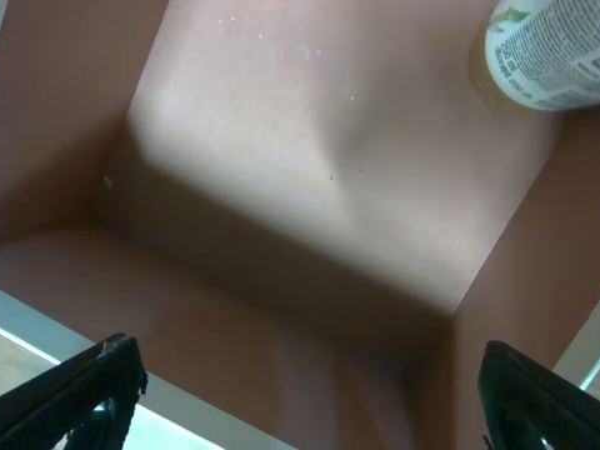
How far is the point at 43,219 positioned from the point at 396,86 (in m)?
0.164

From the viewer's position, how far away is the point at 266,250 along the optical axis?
0.661 ft

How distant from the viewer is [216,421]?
0.127 meters

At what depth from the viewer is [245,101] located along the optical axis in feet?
0.624

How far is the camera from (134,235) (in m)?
0.209

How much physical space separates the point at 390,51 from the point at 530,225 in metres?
0.095

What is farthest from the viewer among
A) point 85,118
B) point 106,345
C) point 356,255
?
point 356,255

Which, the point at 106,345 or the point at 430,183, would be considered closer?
the point at 106,345

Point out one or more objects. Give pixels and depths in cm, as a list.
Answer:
- box floor [285,150]: 19.2 cm

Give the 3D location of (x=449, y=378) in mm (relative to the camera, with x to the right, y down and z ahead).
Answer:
(62, 64, 167)

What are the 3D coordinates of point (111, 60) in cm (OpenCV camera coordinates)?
(-7.8, -6.8, 16.8)

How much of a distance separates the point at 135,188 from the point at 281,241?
0.257 feet

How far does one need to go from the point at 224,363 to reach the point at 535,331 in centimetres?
10.8

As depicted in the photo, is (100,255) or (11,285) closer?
(11,285)

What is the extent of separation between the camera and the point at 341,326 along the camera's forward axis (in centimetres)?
20.3

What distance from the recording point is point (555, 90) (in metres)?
0.127

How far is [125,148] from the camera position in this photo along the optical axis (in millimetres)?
201

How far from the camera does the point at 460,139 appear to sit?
0.181m
